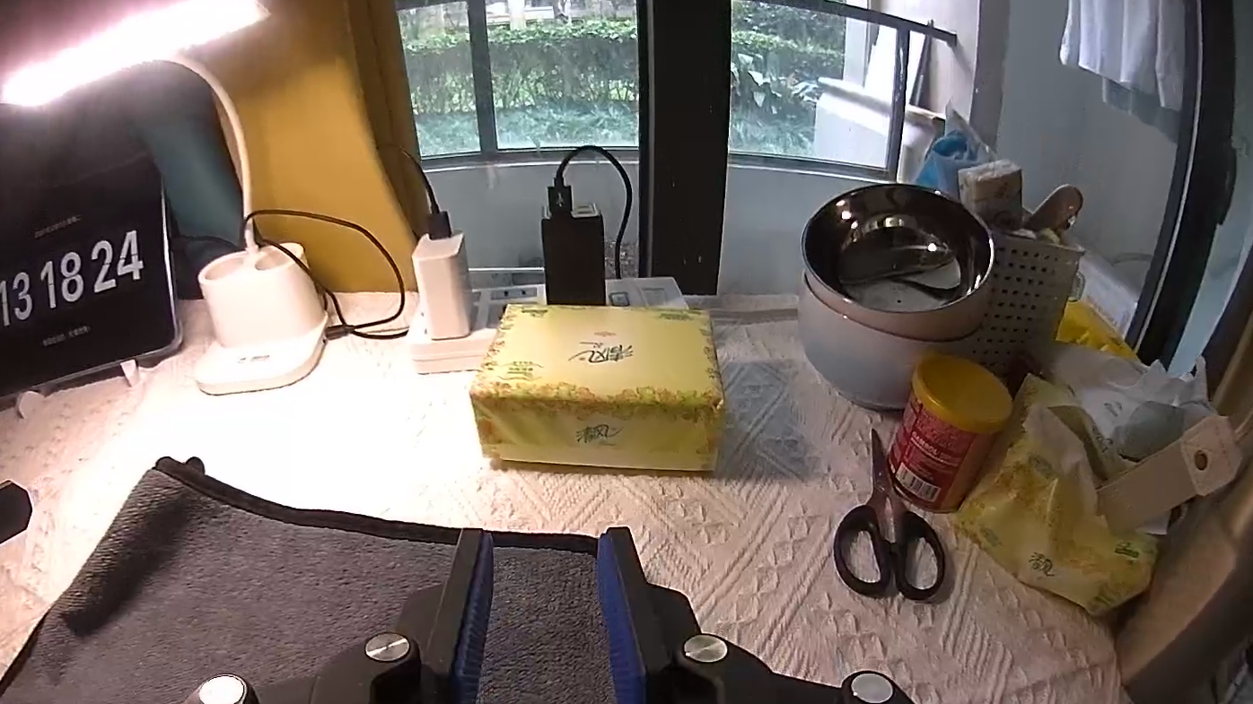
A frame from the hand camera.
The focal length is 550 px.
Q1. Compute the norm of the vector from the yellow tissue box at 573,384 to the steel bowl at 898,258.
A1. Around 0.215 m.

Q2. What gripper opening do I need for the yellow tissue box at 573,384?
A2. Around 0.119 m.

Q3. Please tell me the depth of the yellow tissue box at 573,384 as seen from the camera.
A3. Around 0.260 m.

